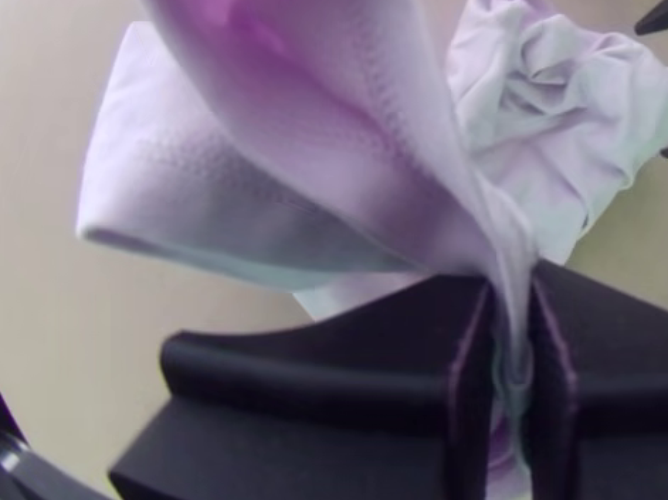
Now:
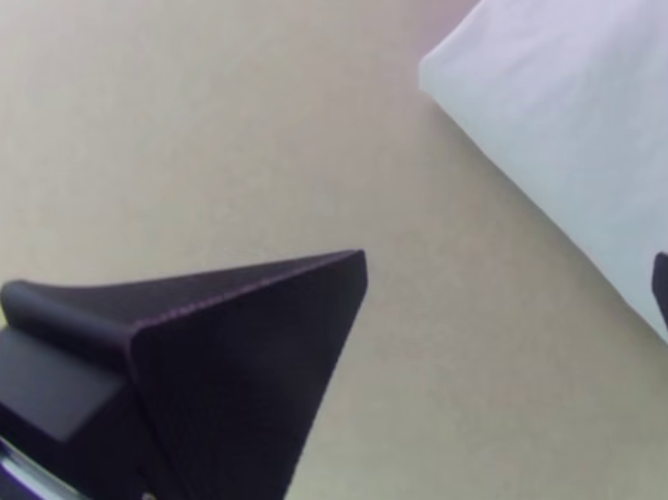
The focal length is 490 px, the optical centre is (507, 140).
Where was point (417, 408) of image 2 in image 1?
hidden
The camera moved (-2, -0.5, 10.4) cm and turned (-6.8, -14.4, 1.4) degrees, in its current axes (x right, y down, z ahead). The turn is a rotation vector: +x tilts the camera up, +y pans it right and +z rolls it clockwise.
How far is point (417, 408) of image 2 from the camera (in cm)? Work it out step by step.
Match in image 1: hidden, so can't triangulate
Depth ≈ 20.3 cm
